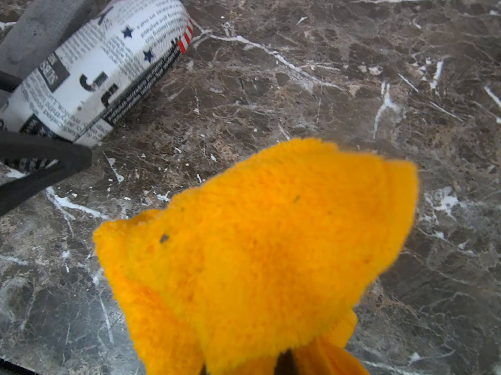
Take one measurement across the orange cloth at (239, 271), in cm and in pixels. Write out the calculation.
Actual span ~ 10.3 cm
Opposite edges: (104, 271), (383, 271)
Span in pixels = 383 - 104 = 279 px
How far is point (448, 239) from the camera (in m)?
0.23
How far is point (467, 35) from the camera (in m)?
0.28
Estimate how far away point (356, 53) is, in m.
0.28
